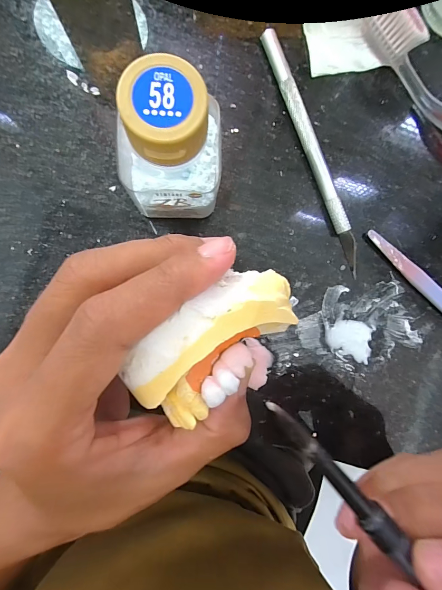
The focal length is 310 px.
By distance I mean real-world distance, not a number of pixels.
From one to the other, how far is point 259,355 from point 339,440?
0.219 feet

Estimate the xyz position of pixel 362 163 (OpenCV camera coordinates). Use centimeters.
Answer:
(8.1, -7.6, 17.7)

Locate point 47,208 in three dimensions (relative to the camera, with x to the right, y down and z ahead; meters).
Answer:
(-0.092, -0.046, 0.163)

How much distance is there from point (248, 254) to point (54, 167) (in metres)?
0.114

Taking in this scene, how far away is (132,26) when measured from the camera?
0.550ft

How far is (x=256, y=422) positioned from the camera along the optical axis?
0.171 meters

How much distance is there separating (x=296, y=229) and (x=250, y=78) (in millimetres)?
88

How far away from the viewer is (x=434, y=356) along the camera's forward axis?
7.07 inches

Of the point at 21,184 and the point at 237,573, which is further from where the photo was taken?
the point at 237,573

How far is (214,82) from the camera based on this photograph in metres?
0.170

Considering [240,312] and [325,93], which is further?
[325,93]

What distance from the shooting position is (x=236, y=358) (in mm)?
103

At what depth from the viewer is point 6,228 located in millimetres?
161

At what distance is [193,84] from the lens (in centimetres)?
9.8

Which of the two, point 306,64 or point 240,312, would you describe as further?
point 306,64

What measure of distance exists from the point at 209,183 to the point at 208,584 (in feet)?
0.860

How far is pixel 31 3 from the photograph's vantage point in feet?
0.537

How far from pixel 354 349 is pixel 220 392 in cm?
10.5

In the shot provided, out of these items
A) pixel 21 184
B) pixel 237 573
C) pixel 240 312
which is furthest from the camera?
pixel 237 573

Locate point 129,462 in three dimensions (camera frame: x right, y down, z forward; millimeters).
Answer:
(-33, 60, 110)

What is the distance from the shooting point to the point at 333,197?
0.169 metres

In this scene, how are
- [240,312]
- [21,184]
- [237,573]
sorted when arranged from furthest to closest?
[237,573]
[21,184]
[240,312]

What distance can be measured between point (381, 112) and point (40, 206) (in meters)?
0.197
